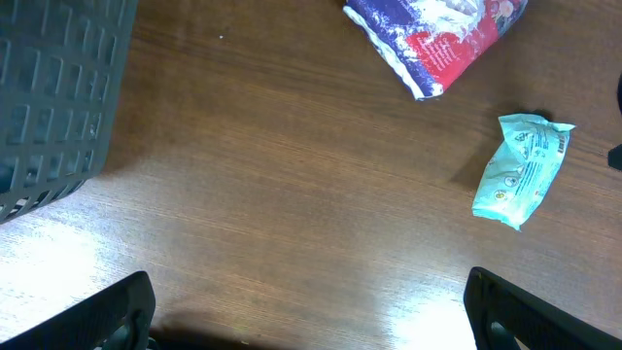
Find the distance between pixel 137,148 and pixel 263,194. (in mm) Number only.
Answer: 150
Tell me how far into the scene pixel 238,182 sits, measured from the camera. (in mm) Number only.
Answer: 358
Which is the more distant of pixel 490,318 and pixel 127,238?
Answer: pixel 127,238
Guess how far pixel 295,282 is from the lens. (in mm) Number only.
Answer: 372
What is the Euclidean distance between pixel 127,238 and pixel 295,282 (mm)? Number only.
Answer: 201
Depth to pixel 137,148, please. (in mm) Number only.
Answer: 351
